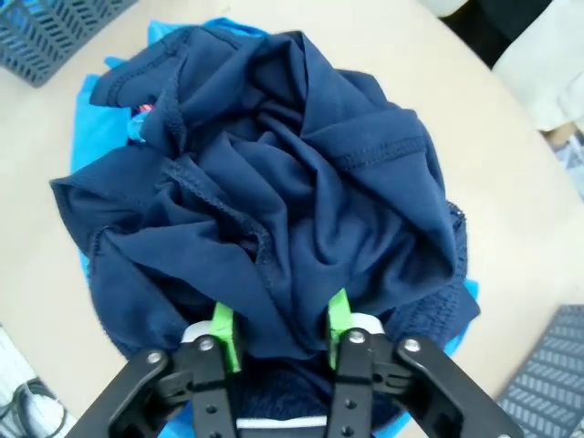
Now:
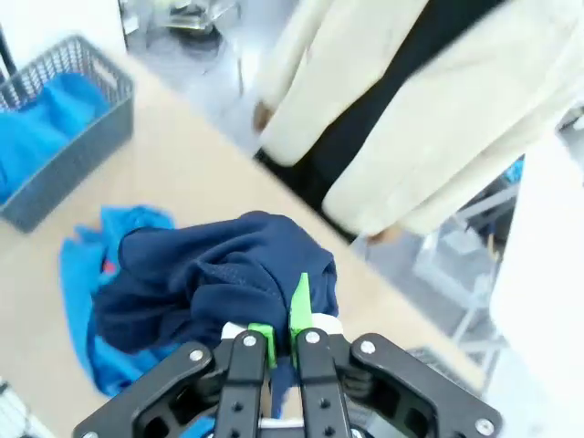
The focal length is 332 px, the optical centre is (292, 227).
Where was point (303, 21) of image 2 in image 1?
out of view
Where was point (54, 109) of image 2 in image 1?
out of view
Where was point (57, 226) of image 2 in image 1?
[84, 67]
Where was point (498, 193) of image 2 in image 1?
out of view
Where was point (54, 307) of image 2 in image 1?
hidden
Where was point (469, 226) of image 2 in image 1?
out of view
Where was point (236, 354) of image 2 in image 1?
on the gripper
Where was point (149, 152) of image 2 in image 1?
out of view
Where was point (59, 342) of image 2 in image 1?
[66, 250]
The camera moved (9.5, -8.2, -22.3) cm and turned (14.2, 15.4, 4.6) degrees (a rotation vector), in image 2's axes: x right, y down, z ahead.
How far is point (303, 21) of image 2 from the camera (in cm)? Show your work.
In image 1: out of view, so can't triangulate
Depth ≈ 55.2 cm
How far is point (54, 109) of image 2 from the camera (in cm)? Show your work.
In image 1: out of view, so can't triangulate
Depth ≈ 41.7 cm
